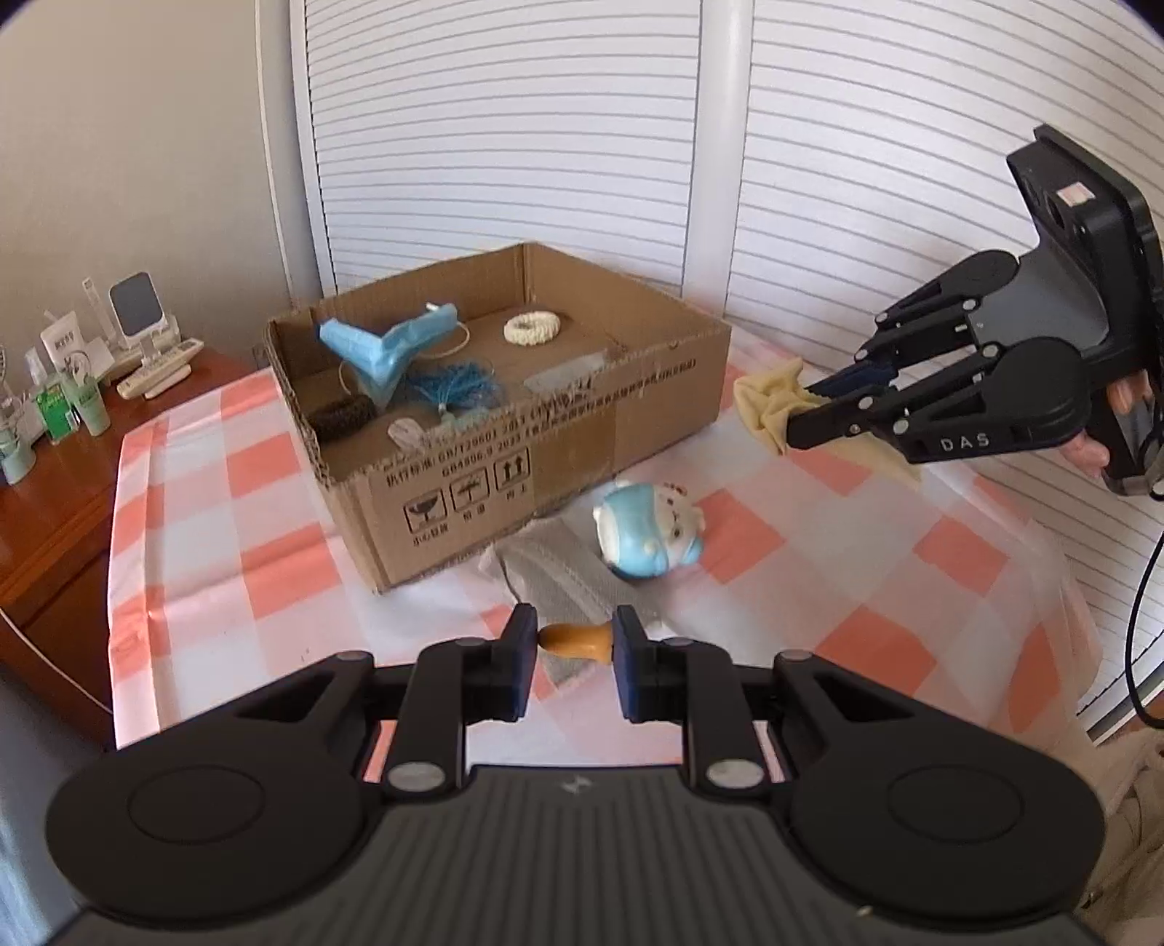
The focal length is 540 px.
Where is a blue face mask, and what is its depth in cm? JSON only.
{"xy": [379, 349], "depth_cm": 33.1}
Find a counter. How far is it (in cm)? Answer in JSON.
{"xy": [217, 525], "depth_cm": 29.7}
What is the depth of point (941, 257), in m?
0.38
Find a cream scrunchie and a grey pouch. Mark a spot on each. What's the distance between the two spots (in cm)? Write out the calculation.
Cream scrunchie: pixel (532, 330), depth ≈ 42.3 cm
Grey pouch: pixel (568, 574), depth ≈ 24.7 cm
Difference in the image plane ≈ 17.0 cm
Depth difference = 42.3 - 24.7 = 17.6 cm
Total distance = √(difference in the image plane² + depth difference²) = √(17.0² + 17.6²) = 24.5 cm
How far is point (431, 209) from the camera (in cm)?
72.0
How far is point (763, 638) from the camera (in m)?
0.24
